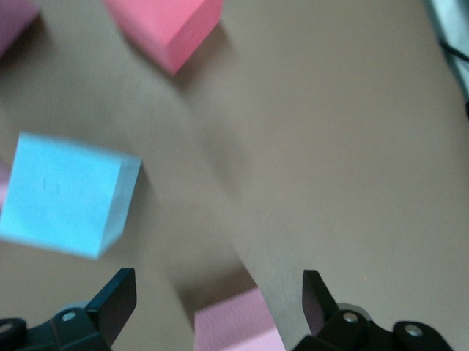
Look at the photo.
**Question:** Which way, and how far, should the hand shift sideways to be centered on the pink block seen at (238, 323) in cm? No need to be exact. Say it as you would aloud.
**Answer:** Right by one centimetre.

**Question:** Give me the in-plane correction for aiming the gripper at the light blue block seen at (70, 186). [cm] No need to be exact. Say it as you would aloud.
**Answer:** Left by nine centimetres, up by six centimetres.

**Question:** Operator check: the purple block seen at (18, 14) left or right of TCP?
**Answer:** Left.

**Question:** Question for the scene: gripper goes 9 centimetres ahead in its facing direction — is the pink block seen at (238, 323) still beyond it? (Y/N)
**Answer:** N.

